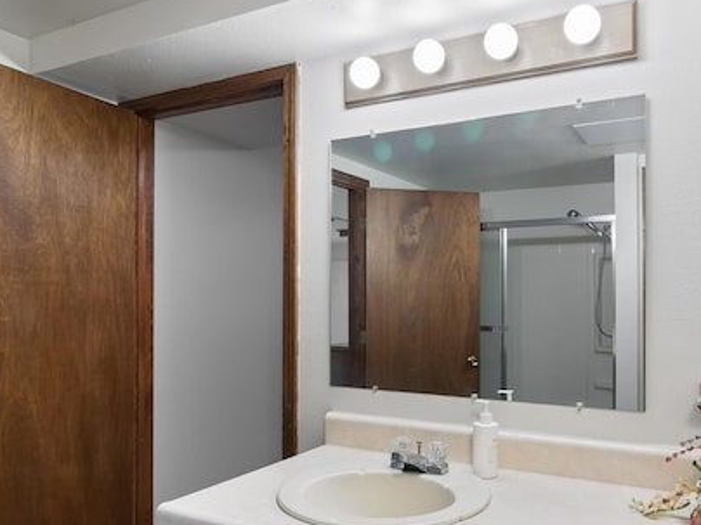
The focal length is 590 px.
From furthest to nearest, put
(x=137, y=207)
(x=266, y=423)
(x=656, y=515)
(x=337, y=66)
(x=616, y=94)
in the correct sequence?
(x=266, y=423) → (x=137, y=207) → (x=337, y=66) → (x=616, y=94) → (x=656, y=515)

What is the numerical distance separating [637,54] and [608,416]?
34.3 inches

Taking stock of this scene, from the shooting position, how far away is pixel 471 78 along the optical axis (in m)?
1.60

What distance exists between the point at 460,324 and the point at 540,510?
0.58 m

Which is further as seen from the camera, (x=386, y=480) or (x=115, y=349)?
(x=115, y=349)

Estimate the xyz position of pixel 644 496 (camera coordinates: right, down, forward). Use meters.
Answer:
(0.65, 0.51, 1.20)

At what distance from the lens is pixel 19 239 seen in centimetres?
190

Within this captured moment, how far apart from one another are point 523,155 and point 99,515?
1842 mm

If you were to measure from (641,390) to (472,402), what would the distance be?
44 cm

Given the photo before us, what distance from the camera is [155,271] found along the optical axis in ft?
8.06

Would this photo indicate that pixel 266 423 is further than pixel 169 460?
Yes

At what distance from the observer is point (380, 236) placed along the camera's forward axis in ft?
5.81

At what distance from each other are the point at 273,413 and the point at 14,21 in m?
1.89

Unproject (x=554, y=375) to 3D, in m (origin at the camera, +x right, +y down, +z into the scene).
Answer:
(0.52, 0.29, 1.44)

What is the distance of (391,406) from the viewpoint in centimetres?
170

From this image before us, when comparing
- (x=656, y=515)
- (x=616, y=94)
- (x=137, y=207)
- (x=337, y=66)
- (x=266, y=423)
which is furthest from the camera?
(x=266, y=423)

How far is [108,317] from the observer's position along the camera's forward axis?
2148 mm

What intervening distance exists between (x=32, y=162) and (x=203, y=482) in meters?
1.50

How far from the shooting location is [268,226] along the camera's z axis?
303 cm

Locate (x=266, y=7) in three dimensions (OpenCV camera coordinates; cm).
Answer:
(-21, -65, 159)

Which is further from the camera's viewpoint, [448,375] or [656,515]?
[448,375]

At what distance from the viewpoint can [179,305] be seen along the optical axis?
8.40 feet

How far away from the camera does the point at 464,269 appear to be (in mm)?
1608
